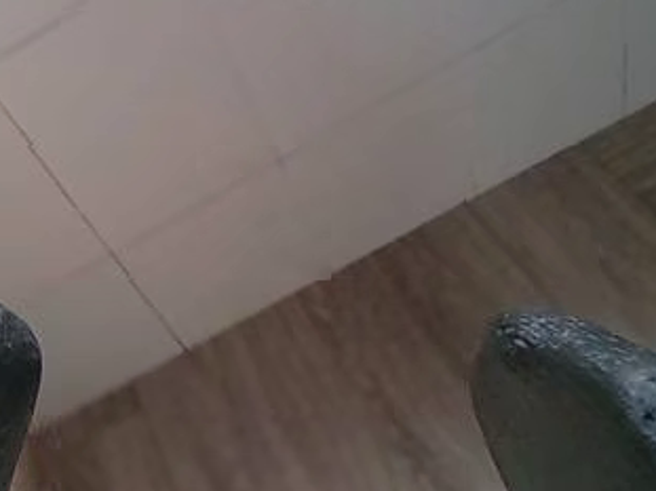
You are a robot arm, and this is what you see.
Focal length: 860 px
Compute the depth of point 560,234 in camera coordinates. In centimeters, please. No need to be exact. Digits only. 96
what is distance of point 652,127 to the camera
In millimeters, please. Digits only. 1014
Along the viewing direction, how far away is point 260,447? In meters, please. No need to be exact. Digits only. 0.89
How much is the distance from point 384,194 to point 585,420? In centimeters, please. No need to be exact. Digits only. 87
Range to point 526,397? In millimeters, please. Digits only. 97
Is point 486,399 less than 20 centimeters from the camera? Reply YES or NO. YES
